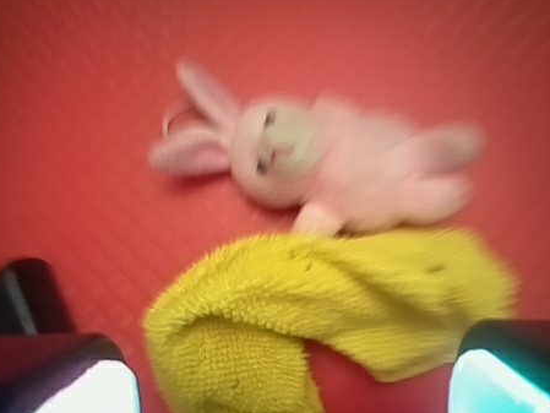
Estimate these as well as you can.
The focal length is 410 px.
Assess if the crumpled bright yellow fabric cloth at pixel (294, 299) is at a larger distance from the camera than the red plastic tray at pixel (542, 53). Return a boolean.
false

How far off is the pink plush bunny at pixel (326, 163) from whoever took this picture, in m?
0.123

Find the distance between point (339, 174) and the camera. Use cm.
12.2

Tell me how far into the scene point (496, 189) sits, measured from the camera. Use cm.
14.9

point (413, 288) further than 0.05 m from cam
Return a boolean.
true

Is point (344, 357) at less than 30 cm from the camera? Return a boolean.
true

